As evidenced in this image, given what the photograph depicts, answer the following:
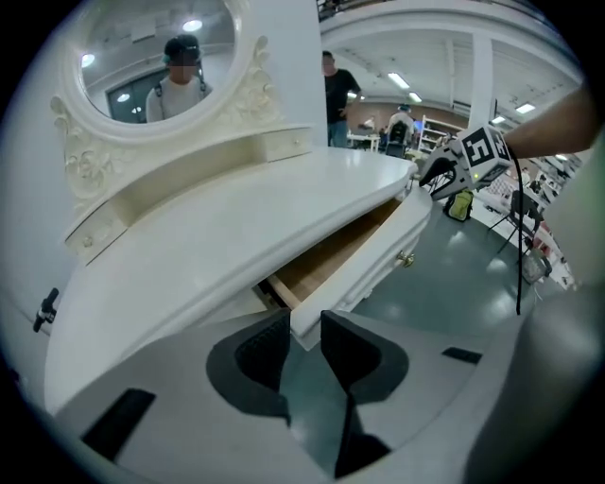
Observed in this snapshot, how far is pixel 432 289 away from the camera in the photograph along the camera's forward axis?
766 mm

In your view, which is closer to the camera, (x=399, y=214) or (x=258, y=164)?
(x=399, y=214)

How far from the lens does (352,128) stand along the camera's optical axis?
167.29 inches

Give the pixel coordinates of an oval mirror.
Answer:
(152, 67)

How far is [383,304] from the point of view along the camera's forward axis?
74.9 cm

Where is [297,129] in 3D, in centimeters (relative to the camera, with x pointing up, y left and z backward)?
(30.5, 2.2, -33.8)

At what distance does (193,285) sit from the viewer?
92 millimetres

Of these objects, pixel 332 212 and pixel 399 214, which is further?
pixel 399 214

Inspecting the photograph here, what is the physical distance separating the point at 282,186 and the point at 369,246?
153 millimetres

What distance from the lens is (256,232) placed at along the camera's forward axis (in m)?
0.133

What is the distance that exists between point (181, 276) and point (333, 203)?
0.559 ft

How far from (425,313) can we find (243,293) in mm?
1053

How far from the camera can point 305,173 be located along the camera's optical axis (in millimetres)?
255

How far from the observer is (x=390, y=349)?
0.164 ft

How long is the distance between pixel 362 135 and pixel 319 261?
5.854 m

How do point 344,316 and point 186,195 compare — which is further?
point 186,195

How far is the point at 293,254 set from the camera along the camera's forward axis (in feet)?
0.422

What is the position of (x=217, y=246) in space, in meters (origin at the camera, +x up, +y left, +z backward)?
(-0.007, 0.083, -0.123)
